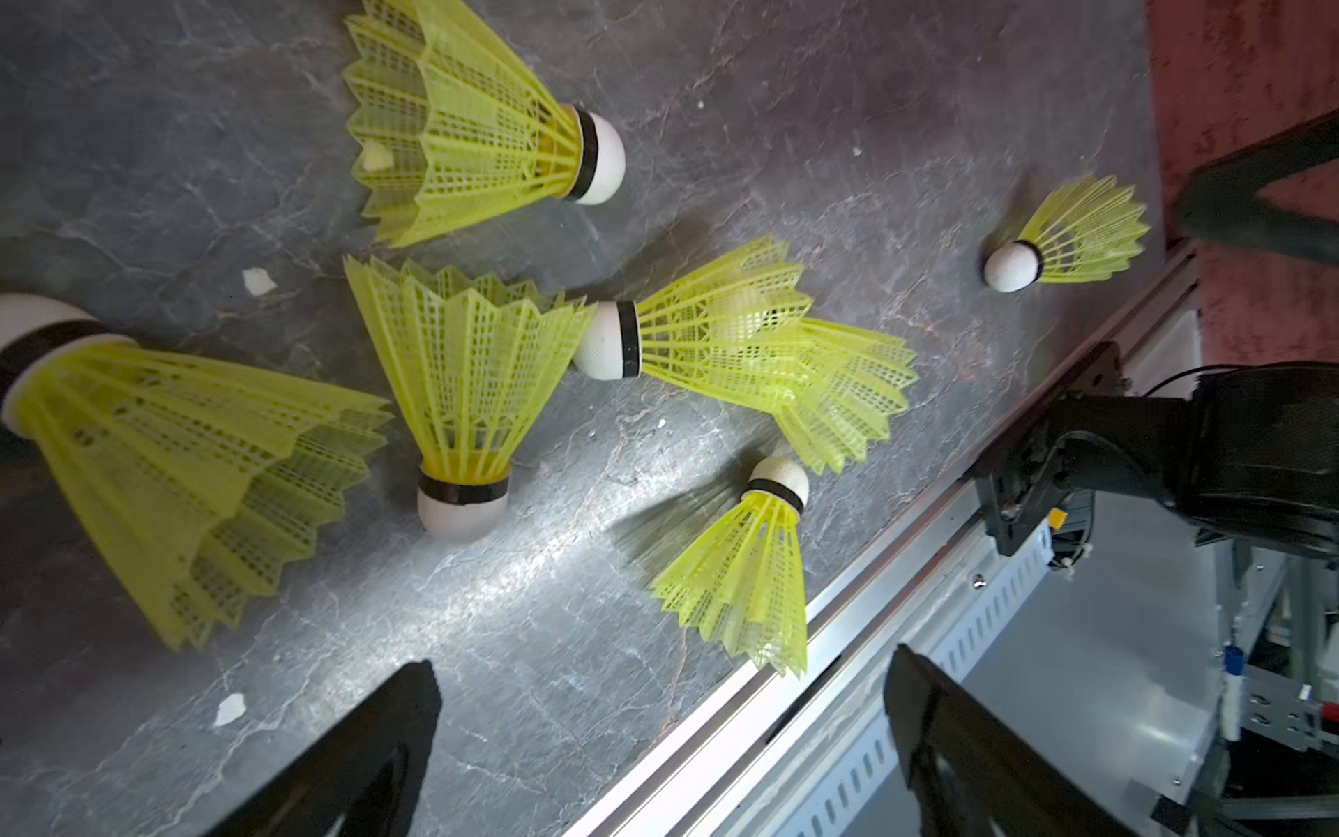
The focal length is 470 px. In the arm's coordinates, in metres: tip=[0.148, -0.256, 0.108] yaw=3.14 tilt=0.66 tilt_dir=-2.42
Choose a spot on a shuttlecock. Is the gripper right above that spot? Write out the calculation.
Shuttlecock: pixel (202, 457)
Spot straight below the gripper: (538, 547)
Offset right in the picture: about -0.078 m
Offset up in the picture: about 0.044 m
Picture right, in the arm's axes = (cos(yaw), sin(yaw)) = (cos(3.14), sin(3.14)) = (-1.000, 0.002)
Picture up, in the arm's axes = (-sin(yaw), cos(yaw)) = (-0.002, -1.000)
Move = offset right * picture right + offset up * picture up = -0.078 * (-1.000, 0.002) + 0.044 * (-0.002, -1.000) = (0.078, -0.044) m
Target = tip + move = (0.148, -0.256) + (0.078, -0.044) = (0.226, -0.300) m
Distance to move = sqrt(0.078^2 + (-0.044)^2) = 0.090 m
Lined up (within 0.02 m)? 0.090 >= 0.02, so no
